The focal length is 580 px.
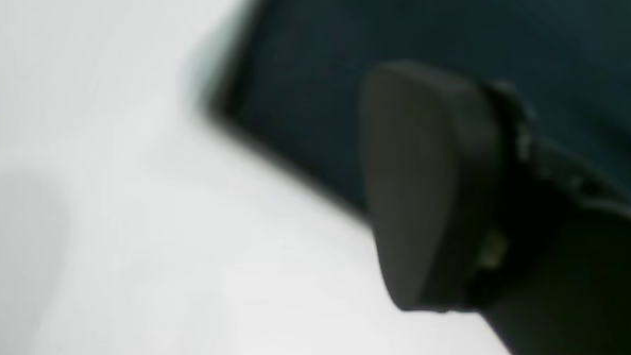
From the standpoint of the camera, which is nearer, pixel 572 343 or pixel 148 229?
pixel 572 343

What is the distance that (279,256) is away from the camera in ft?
0.723

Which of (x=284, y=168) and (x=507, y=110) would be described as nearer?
(x=507, y=110)

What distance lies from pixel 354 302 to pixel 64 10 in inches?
6.07

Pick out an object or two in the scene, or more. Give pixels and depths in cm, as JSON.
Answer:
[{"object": "T-shirt", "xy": [506, 15], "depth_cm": 31.2}]

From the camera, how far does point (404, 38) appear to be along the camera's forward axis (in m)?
0.272

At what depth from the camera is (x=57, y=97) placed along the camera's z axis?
7.30 inches

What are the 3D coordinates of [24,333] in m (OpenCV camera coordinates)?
(-0.088, 0.048, 0.169)

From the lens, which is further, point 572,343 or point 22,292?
point 22,292

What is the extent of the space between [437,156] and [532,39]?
0.260m

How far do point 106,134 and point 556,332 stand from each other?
15.4cm

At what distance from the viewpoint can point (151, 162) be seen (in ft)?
0.654

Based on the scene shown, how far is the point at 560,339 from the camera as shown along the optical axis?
79 millimetres

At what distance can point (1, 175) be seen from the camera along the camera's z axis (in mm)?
171

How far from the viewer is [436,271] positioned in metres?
0.086

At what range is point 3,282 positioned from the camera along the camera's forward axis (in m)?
0.167

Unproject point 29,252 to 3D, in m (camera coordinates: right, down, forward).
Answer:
(-0.090, 0.025, 0.172)
